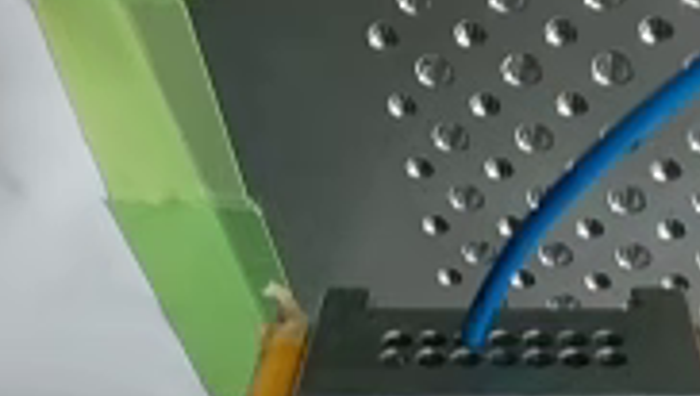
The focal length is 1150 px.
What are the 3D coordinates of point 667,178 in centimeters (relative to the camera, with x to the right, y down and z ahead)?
(7.5, -0.5, 26.7)

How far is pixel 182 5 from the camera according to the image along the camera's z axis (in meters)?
0.268

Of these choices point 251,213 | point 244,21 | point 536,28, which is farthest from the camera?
point 251,213

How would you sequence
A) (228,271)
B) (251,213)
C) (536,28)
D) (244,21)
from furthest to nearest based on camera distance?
(228,271), (251,213), (244,21), (536,28)

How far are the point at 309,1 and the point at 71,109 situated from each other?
0.080 meters

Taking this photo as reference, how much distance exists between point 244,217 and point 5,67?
0.230 feet

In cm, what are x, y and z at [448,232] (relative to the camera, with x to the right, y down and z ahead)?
(2.5, 0.9, 30.0)

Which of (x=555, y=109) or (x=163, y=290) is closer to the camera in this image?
(x=555, y=109)

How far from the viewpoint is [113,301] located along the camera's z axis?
0.364 meters

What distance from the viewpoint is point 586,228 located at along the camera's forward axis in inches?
11.35

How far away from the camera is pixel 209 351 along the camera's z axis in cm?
37.0

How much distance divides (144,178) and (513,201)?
0.100m

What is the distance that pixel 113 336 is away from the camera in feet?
1.243

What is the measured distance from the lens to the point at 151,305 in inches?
14.16

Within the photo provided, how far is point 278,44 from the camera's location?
26.8 centimetres

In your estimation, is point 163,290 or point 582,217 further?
point 163,290

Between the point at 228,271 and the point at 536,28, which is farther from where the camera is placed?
the point at 228,271

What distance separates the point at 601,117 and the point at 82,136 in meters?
0.136

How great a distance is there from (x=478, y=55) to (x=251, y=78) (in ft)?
0.187

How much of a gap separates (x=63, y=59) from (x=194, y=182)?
4.6 cm

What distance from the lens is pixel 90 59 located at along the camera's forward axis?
0.949 ft

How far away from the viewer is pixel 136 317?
367 mm

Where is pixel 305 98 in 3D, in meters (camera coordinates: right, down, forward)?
(-0.010, -0.024, 0.279)
